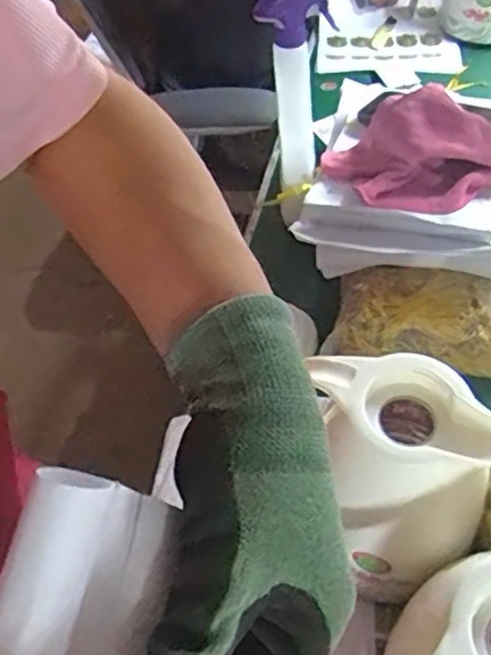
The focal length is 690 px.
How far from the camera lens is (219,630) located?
0.23 metres

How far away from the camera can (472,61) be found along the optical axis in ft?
3.47

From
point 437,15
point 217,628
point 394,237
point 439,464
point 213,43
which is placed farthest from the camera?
point 213,43

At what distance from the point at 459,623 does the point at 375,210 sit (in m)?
0.40

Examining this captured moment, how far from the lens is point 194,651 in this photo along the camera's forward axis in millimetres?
229

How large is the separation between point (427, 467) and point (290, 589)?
0.728 ft

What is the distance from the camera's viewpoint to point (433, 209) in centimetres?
66.7

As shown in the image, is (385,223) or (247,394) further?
(385,223)

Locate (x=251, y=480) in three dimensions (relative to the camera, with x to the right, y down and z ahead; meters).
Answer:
(0.002, 0.053, 0.247)

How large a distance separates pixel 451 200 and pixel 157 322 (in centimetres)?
43.9

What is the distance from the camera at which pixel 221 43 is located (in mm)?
1244

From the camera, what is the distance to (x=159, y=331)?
1.027 feet

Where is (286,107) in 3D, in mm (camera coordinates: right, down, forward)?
(45, -238, 738)

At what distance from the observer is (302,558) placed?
0.25 m

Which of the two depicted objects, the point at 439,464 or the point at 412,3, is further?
the point at 412,3

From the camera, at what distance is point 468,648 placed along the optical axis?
1.230 ft

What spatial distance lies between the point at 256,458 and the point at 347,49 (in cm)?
101.8

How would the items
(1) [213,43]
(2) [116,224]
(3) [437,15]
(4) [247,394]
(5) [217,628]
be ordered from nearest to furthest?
1. (5) [217,628]
2. (4) [247,394]
3. (2) [116,224]
4. (3) [437,15]
5. (1) [213,43]

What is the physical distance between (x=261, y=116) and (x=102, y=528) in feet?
2.95

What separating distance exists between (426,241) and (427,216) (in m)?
0.03

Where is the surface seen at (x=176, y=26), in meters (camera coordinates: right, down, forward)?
(-0.130, -0.568, 1.295)

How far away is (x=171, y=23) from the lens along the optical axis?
1301 mm
